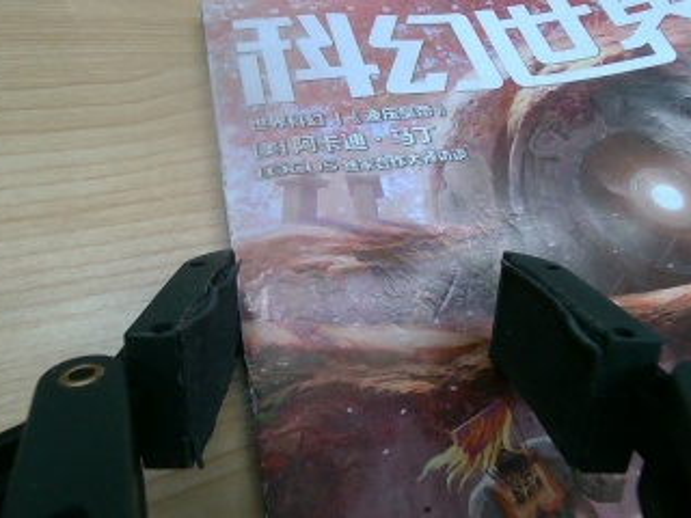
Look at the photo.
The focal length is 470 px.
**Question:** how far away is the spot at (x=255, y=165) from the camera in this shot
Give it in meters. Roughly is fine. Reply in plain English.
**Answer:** Somewhere near 0.11m.

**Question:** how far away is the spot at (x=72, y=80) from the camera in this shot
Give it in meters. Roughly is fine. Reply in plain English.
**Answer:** Somewhere near 0.14m.

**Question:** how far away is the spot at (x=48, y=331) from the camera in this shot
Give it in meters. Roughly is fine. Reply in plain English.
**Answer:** Somewhere near 0.11m.

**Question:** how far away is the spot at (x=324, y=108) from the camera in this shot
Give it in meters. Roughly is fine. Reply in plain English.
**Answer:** Somewhere near 0.13m.

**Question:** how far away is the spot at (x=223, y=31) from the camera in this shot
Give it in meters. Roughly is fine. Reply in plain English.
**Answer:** Somewhere near 0.15m.

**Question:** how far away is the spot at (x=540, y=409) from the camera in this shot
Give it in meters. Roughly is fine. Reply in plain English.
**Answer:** Somewhere near 0.08m.

